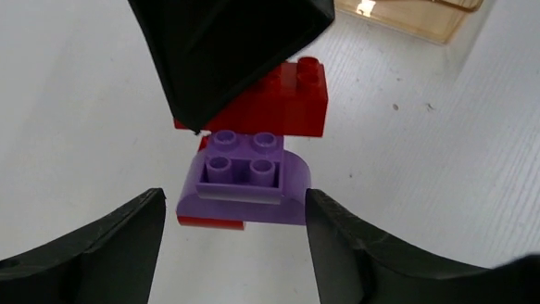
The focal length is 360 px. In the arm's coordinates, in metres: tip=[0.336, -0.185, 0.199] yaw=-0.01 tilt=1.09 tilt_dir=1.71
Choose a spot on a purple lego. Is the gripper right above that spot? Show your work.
Purple lego: pixel (244, 179)
Where the gripper would land: (232, 196)
Error right in the image ≈ 0.006 m
Error up in the image ≈ 0.007 m
Image right, in the arm's axes = (cos(yaw), sin(yaw)) = (cos(-0.01), sin(-0.01)) = (1.000, -0.010)
Image up, in the arm's axes = (-sin(yaw), cos(yaw)) = (0.010, 1.000)
Move = error right × image right + error up × image up = 0.006 × (1.000, -0.010) + 0.007 × (0.010, 1.000) = (0.006, 0.007) m
Target = tip + move = (0.336, -0.185) + (0.006, 0.007) = (0.342, -0.178) m
Distance to move = √(0.006² + 0.007²) = 0.009 m
Lined up (within 0.02 m)? 0.009 < 0.02, so yes
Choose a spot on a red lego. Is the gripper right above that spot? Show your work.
Red lego: pixel (285, 103)
Where the gripper would land: (232, 196)
Error right in the image ≈ 0.025 m
Error up in the image ≈ 0.035 m
Image right, in the arm's axes = (cos(yaw), sin(yaw)) = (cos(-0.01), sin(-0.01)) = (1.000, -0.010)
Image up, in the arm's axes = (-sin(yaw), cos(yaw)) = (0.010, 1.000)
Move = error right × image right + error up × image up = 0.025 × (1.000, -0.010) + 0.035 × (0.010, 1.000) = (0.025, 0.035) m
Target = tip + move = (0.336, -0.185) + (0.025, 0.035) = (0.361, -0.150) m
Distance to move = √(0.025² + 0.035²) = 0.043 m
Lined up (within 0.02 m)? 0.043 ≥ 0.02, so no
